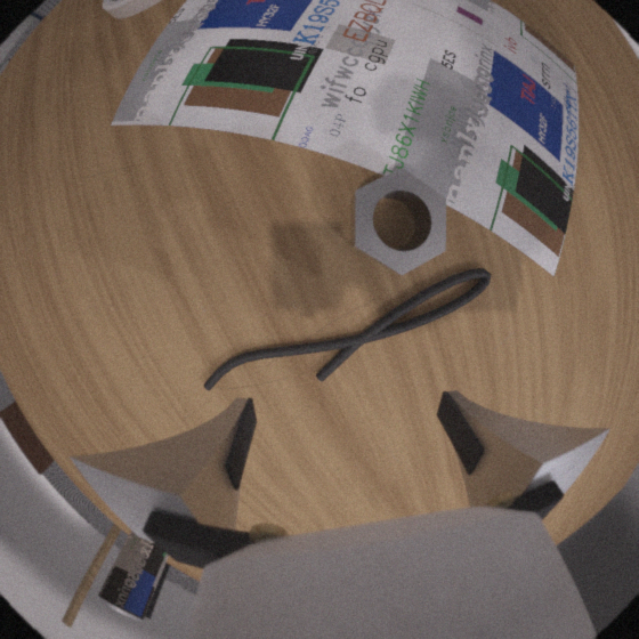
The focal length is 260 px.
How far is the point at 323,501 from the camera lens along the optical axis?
0.559 feet

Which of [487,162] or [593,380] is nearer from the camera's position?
[487,162]

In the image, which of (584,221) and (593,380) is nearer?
(584,221)

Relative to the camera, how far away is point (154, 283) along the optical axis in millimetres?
124

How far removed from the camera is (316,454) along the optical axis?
0.154 m

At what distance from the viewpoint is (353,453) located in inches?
6.05

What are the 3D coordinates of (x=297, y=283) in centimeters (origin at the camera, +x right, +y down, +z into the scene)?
(-1.1, -1.7, 12.3)

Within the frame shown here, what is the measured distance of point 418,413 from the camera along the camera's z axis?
14.4cm

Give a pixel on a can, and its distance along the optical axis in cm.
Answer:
(147,555), 15.4 cm

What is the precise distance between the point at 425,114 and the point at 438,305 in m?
0.101

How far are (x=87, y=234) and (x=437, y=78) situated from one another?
0.227 meters

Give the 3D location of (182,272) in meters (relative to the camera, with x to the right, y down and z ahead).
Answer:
(-0.072, -0.025, 0.122)

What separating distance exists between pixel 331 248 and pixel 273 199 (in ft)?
0.118

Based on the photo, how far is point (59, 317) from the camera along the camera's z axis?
131 mm

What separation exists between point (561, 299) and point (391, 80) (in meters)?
0.170

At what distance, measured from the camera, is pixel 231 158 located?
10.5 centimetres

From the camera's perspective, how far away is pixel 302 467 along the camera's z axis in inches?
6.22

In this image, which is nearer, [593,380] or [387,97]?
[387,97]

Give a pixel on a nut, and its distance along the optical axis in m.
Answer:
[421,210], 0.100 m
